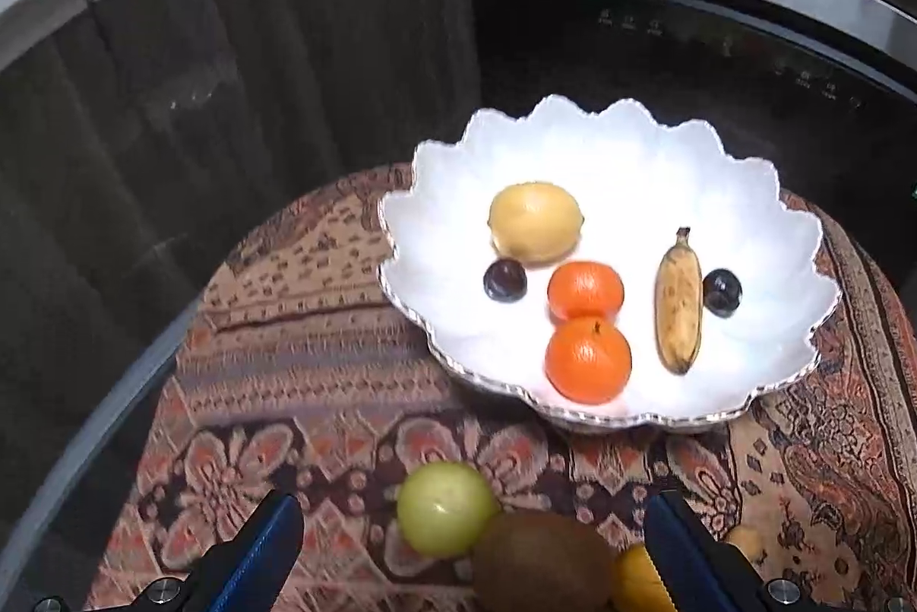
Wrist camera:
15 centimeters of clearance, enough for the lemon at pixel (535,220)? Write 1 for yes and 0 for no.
1

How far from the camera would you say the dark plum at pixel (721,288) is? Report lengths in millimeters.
263 millimeters

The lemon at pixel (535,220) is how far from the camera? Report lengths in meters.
0.279 meters

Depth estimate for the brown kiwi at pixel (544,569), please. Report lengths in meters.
0.172 meters

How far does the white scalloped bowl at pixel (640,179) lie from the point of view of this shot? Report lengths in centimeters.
32.7 centimeters

